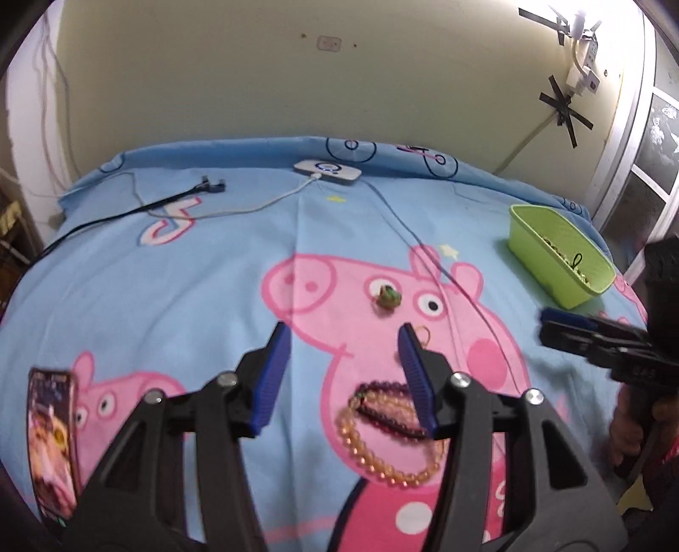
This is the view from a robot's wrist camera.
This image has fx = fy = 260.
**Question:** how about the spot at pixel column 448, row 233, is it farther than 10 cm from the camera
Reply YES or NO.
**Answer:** YES

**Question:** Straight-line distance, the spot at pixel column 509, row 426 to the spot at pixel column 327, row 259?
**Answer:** It's about 20.5 cm.

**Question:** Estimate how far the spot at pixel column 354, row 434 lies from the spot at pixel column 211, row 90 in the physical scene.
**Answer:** 45.7 cm or so.

